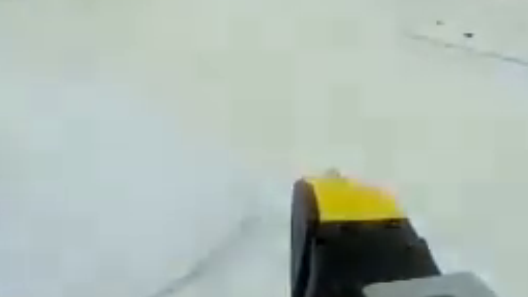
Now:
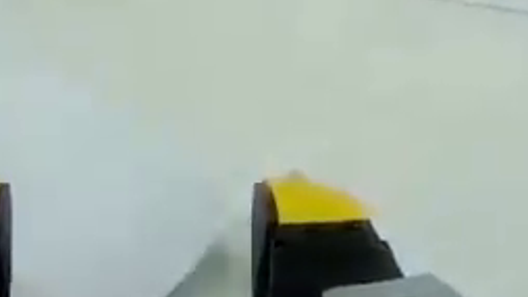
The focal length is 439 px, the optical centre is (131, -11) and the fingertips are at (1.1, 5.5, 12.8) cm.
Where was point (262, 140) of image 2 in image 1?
[266, 149]
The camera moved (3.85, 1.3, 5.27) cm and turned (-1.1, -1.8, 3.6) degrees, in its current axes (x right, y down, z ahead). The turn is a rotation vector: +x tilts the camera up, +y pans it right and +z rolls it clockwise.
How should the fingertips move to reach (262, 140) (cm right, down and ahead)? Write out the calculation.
In image 1: (266, 149)
Lens distortion: too large to triangulate
Estimated depth ≈ 16.1 cm
Right of the camera ≈ 5.2 cm
Down from the camera ≈ 6.0 cm
Offset = (right, down, depth) − fingertips = (5.2, 6.0, 16.1) − (1.1, 5.5, 12.8) = (4.1, 0.5, 3.3) cm
If I closed now, would that point be between the fingertips? no
